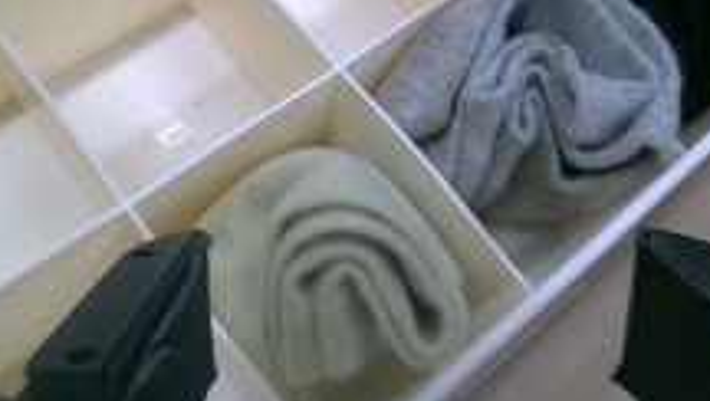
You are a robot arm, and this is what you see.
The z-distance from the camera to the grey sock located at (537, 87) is 6 inches.
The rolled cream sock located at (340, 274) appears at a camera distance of 5 inches.
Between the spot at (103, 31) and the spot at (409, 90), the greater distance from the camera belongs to the spot at (103, 31).
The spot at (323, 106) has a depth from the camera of 7 inches.
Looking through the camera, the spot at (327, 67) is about 7 inches away.
